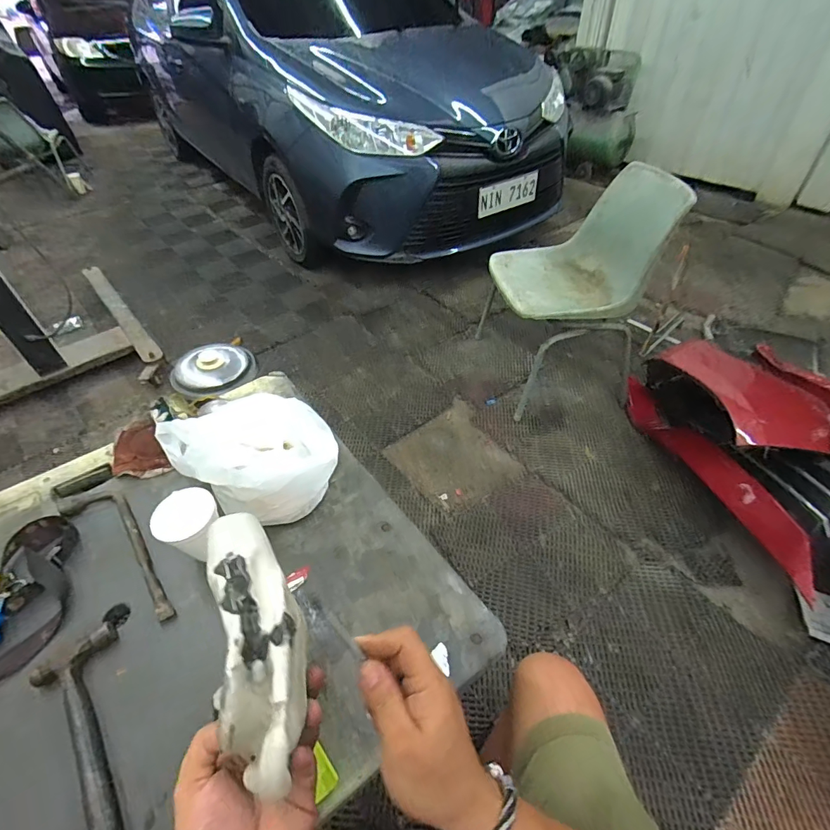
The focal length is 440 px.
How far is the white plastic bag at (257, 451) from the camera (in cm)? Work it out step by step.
Edges: (159, 444), (338, 444)
Real size ≈ 27.0 cm
Size in the image = 338 - 159 = 179 px
Distance from the camera = focal length · real size / size in the image = 440 · 27.0 / 179 = 66.4 cm
